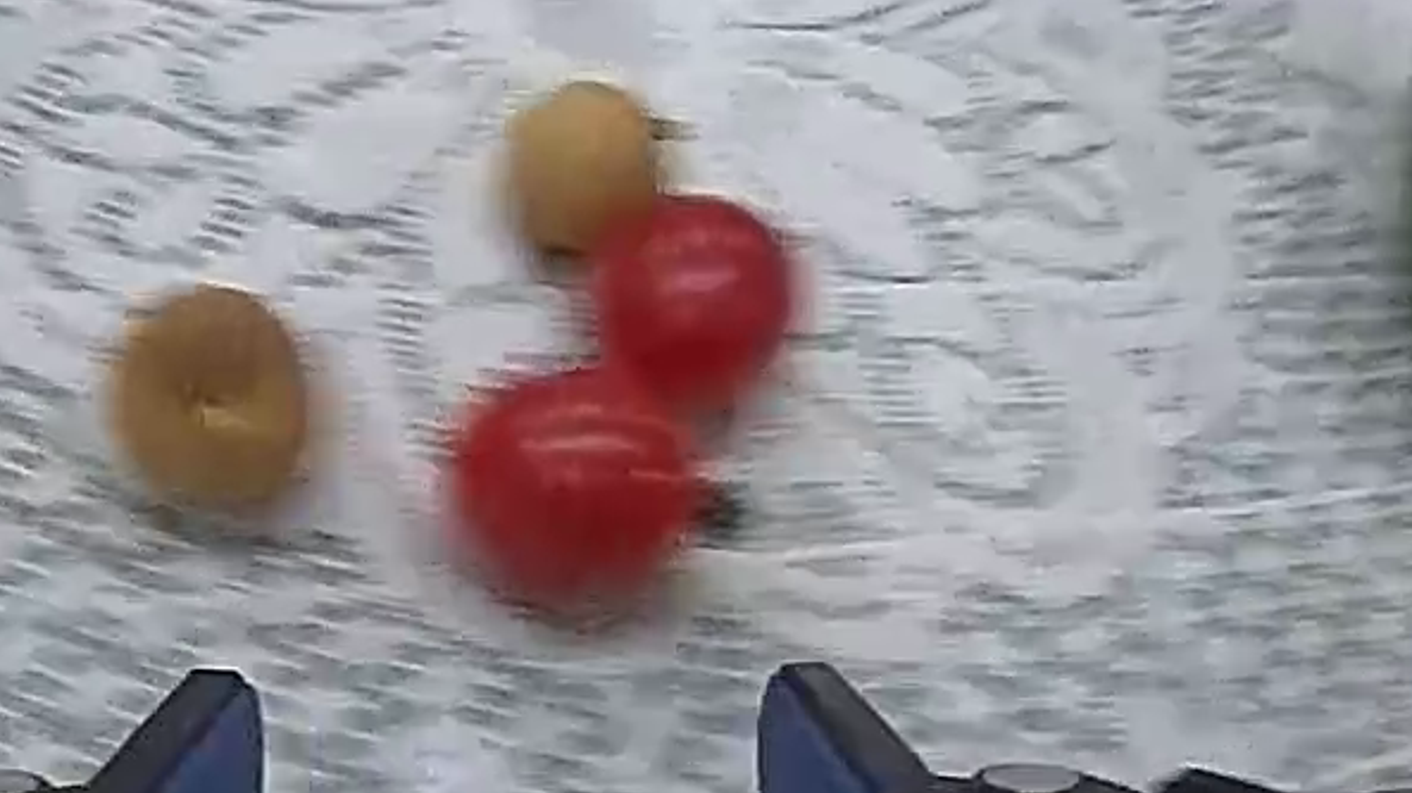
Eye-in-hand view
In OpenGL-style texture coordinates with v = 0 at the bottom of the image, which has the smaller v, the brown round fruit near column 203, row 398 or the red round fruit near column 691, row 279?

The brown round fruit

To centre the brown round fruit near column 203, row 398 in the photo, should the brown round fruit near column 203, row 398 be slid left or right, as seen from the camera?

Right

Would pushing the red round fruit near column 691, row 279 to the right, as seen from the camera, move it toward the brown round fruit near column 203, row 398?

No

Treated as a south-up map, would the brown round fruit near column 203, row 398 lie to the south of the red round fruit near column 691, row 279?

No

